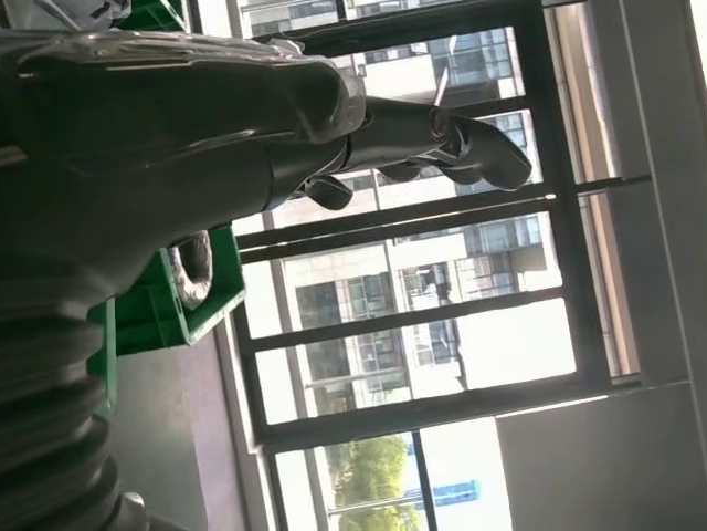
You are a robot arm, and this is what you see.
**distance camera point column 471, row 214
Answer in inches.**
About 98.4 in

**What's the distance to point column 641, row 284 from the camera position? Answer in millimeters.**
About 2086 mm

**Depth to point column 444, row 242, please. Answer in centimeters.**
About 256.2 cm

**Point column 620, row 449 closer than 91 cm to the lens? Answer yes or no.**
No

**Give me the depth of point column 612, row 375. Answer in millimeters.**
About 2187 mm

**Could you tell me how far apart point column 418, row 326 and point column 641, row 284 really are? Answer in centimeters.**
About 111.2 cm

